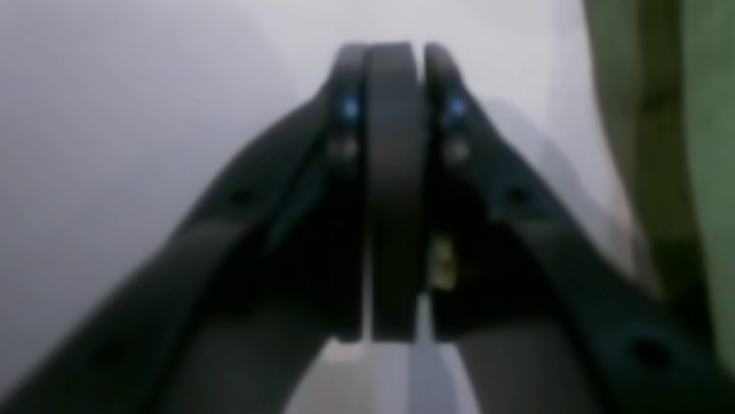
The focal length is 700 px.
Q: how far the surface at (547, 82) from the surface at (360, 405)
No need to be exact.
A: Approximately 0.08 m.
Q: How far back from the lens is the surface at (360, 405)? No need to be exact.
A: Approximately 0.15 m.
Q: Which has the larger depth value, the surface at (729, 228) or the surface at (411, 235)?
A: The surface at (729, 228).
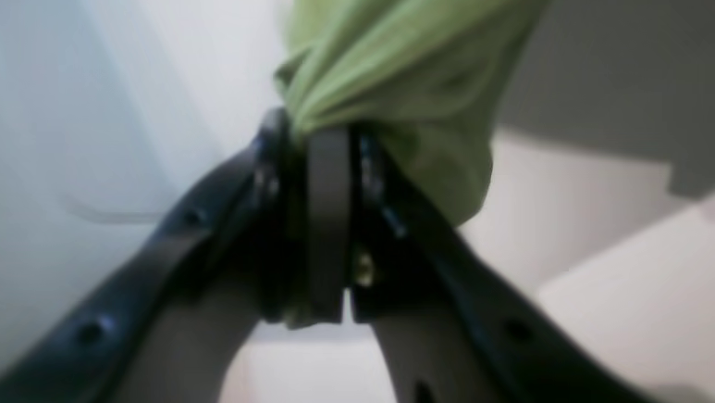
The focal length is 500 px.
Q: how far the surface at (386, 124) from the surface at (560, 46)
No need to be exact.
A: Approximately 0.16 m.
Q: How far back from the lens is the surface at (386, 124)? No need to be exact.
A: Approximately 0.11 m.
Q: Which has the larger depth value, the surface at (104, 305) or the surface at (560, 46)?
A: The surface at (560, 46).
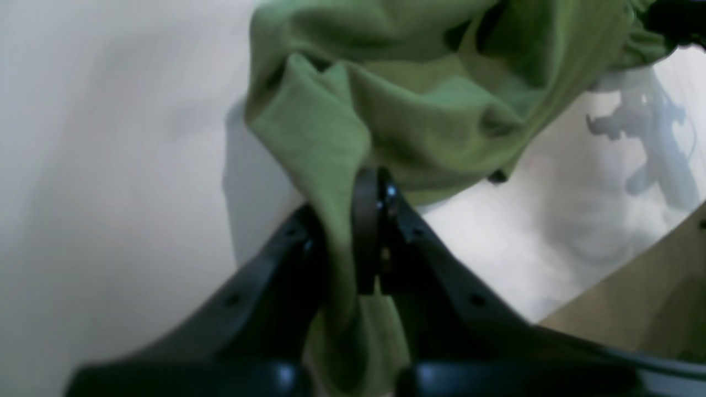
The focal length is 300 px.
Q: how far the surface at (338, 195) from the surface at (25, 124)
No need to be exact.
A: Approximately 0.14 m.
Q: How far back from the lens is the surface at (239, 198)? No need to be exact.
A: Approximately 0.15 m.
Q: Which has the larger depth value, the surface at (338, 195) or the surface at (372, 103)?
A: The surface at (372, 103).
